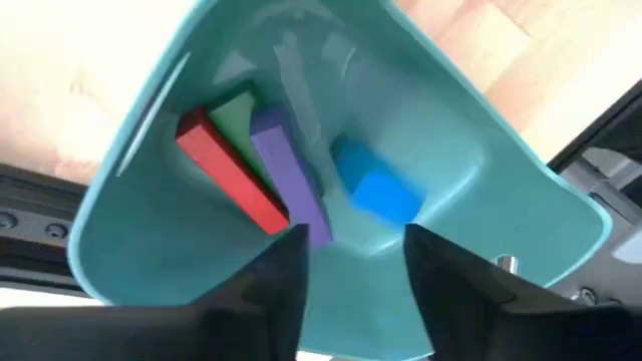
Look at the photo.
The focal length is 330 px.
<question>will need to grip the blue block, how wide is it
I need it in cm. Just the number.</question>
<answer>3.1</answer>
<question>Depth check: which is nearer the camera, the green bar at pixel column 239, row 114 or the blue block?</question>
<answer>green bar</answer>
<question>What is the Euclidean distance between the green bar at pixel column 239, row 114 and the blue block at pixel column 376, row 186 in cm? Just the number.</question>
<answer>8.7</answer>
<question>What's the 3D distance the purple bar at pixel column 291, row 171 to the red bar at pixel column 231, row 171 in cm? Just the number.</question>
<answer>3.0</answer>
